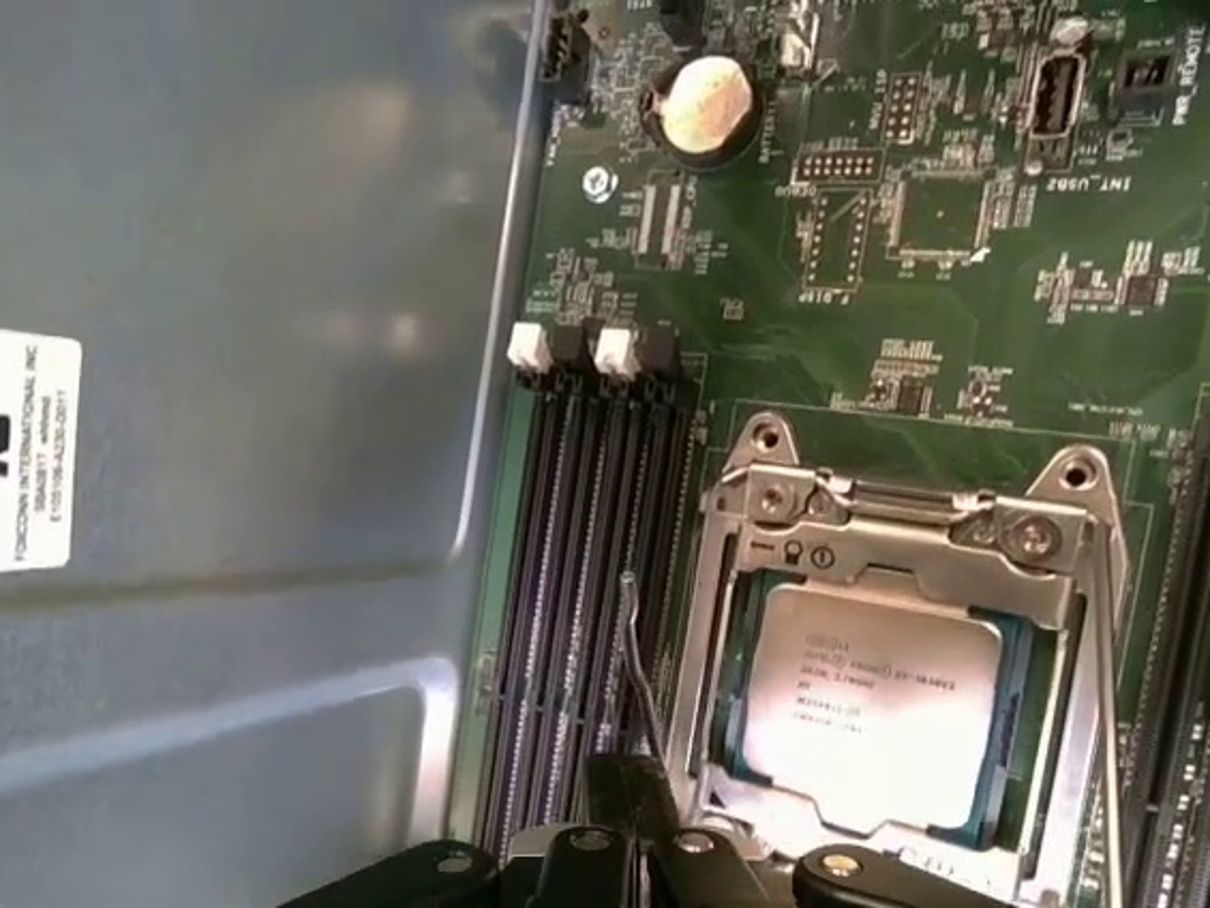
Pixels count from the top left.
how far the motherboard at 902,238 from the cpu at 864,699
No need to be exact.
It's about 0.09 m.
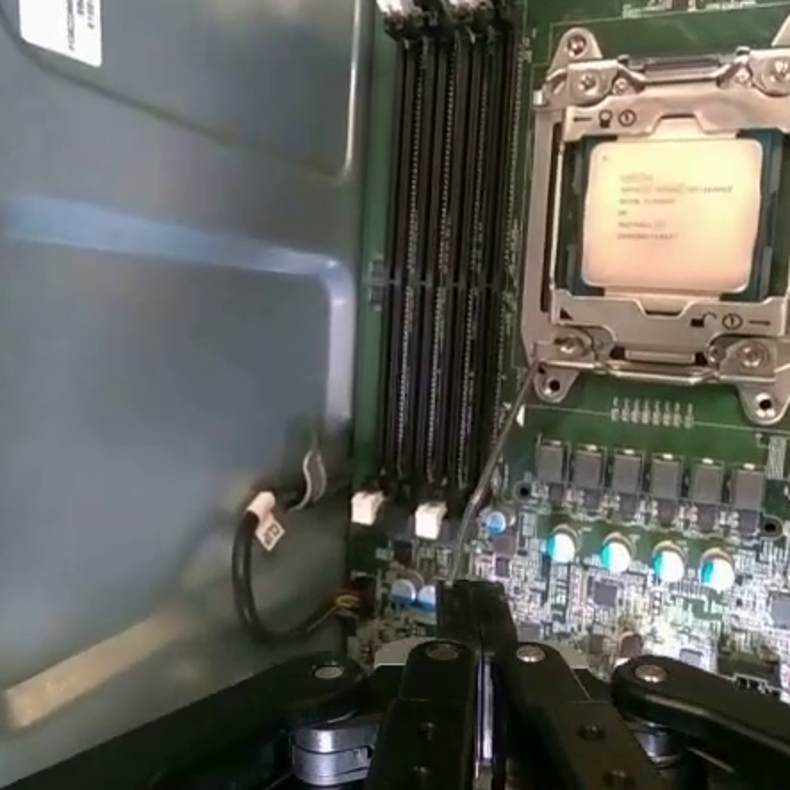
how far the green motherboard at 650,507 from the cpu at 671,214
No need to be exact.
It's about 0.08 m.
